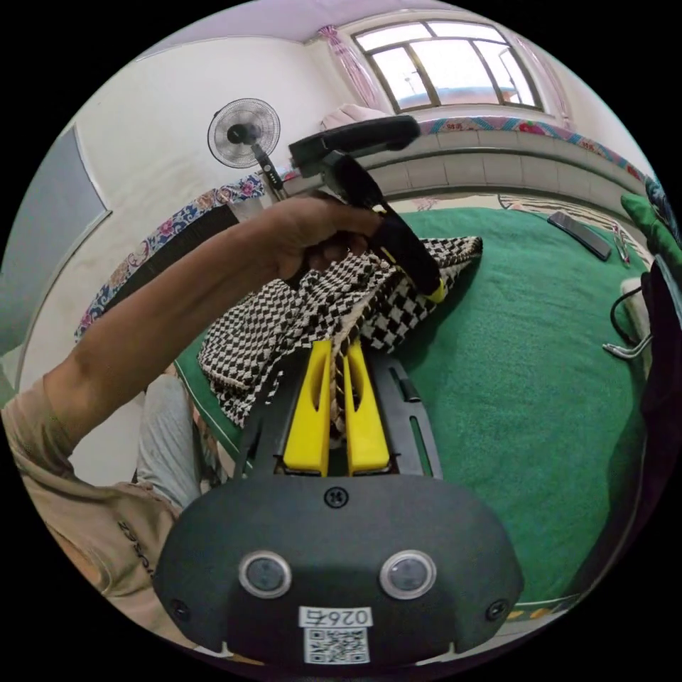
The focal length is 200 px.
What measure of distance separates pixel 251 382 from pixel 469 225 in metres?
0.663

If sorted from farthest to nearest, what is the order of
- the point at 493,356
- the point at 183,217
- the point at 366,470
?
the point at 183,217 > the point at 493,356 > the point at 366,470

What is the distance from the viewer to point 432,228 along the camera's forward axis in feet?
1.567

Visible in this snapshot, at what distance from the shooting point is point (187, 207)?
97.2 cm

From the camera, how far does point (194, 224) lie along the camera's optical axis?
1051 mm

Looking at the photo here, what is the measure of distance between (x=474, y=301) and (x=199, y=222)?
5.619 ft

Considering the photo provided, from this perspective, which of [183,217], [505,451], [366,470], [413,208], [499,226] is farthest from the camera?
[183,217]

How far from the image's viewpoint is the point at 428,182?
0.988 metres

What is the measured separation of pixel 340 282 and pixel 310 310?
91 millimetres

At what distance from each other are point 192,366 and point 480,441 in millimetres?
757

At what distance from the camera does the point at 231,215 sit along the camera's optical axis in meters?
1.251

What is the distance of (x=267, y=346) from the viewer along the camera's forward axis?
1.312 feet

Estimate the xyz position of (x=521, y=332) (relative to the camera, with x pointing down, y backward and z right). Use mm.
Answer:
(-23, -226, 266)

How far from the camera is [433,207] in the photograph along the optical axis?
1.956 feet

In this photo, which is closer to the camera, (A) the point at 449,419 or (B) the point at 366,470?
(B) the point at 366,470

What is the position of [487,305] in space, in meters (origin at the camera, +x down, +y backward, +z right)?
(-0.068, -0.276, 0.240)

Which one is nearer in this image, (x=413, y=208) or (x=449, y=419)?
(x=449, y=419)

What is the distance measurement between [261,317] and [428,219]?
572 millimetres

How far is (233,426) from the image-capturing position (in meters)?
0.321

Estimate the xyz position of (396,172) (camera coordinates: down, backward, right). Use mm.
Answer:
(-1189, -1026, 365)

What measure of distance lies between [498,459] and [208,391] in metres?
0.575

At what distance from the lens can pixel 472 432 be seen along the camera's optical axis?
7.38 inches

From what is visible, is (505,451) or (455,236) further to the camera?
(455,236)
